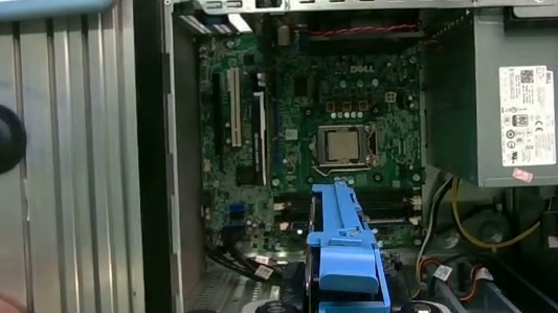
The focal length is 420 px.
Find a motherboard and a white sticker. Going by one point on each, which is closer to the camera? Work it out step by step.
Motherboard: pixel (296, 118), depth ≈ 45.9 cm
White sticker: pixel (527, 86), depth ≈ 32.1 cm
Compare the depths: 32.1 < 45.9
Closer: white sticker
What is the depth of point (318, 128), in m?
0.457
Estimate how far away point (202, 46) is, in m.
0.457
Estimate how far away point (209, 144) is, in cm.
45.7
